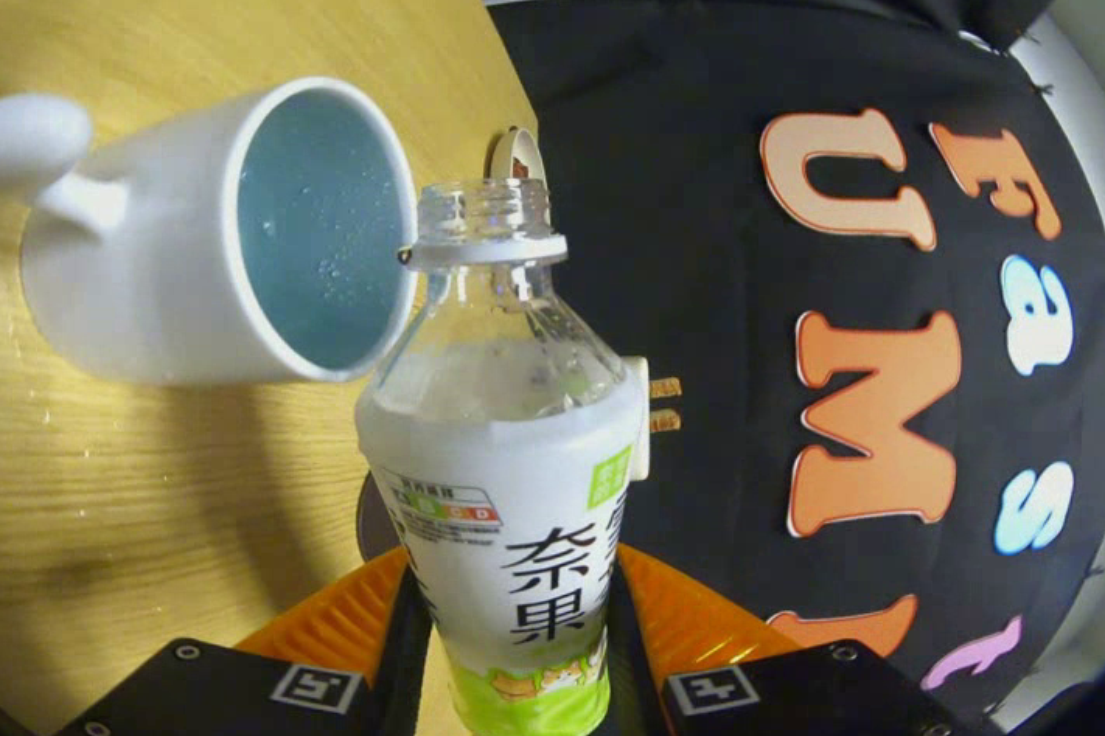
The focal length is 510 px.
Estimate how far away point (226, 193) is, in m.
0.09
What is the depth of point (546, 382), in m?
0.09
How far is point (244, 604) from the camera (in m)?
0.19
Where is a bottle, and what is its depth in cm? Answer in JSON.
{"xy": [505, 399], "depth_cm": 8.4}
